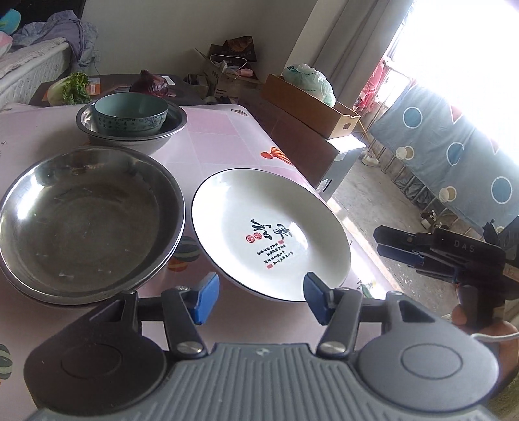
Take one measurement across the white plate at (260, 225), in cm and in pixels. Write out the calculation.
Actual size: about 17.6 cm
Edges: (198, 187), (341, 283)
Size in the image = sqrt((341 - 198)^2 + (283 - 187)^2) = 172 px
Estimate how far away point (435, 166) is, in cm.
172.6
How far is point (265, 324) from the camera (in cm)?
20.2
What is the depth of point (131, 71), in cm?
134.2
